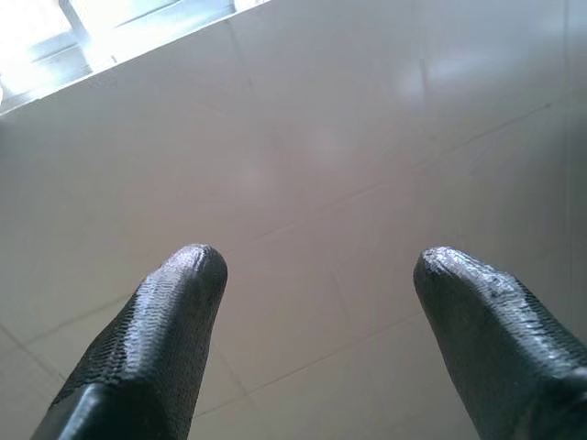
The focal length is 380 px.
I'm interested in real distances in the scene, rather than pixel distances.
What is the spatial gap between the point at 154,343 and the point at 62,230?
41.2 cm

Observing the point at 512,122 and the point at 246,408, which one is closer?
the point at 512,122

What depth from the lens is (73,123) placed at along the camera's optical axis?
0.362 m

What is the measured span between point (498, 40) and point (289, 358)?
51.1 centimetres

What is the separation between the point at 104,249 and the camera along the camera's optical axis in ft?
1.387

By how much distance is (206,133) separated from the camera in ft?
1.304

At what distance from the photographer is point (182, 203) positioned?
0.422 metres

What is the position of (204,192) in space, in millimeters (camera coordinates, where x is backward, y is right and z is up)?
(-424, -106, 29)

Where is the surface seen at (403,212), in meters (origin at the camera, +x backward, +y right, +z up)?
(-0.506, 0.145, 0.008)

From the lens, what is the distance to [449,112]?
18.28 inches

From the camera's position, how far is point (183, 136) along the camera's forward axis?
0.393m

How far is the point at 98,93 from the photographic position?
35.6 cm

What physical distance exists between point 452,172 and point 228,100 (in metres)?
0.310

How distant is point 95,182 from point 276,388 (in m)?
0.405

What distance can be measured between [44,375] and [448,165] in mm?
595

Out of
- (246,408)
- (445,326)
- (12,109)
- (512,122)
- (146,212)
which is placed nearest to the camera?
(445,326)

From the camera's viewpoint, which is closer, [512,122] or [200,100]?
[200,100]

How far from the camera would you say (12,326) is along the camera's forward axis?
43.7 cm

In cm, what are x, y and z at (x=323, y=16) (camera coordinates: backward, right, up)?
(-38.0, 2.7, 20.7)

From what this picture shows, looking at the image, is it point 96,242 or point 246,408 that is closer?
point 96,242

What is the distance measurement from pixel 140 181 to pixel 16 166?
0.378 feet

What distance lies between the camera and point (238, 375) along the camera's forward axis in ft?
1.817

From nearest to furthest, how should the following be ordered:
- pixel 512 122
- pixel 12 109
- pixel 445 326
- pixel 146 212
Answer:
pixel 445 326 < pixel 12 109 < pixel 146 212 < pixel 512 122
